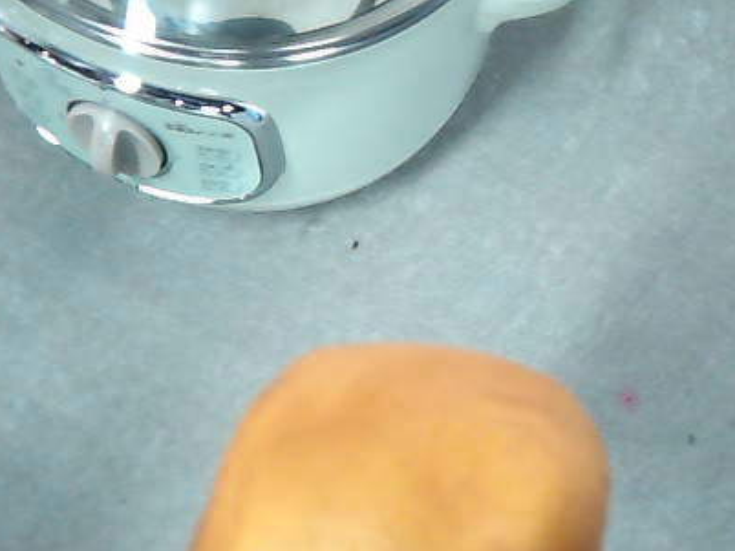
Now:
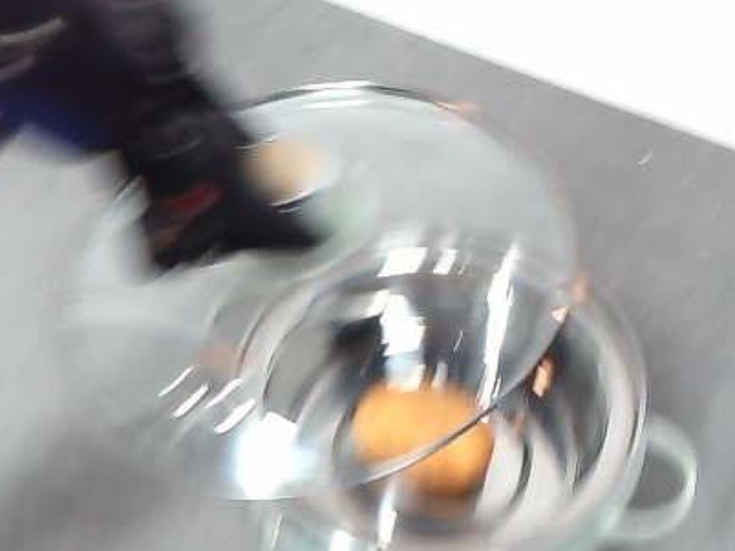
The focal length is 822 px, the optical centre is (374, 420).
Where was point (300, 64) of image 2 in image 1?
out of view
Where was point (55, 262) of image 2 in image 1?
out of view
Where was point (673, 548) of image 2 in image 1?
[551, 96]
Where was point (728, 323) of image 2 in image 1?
out of view
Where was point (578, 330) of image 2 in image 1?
out of view
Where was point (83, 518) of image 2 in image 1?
out of view
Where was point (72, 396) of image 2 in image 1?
out of view
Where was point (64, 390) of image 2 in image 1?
out of view
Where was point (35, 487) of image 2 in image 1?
out of view
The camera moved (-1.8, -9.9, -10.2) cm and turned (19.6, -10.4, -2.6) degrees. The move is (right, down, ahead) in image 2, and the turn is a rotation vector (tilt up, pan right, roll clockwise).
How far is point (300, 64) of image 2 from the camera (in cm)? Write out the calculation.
Match in image 1: out of view, so can't triangulate
Depth ≈ 83.3 cm
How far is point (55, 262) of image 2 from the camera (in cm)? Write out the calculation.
Match in image 1: out of view, so can't triangulate
Depth ≈ 71.6 cm
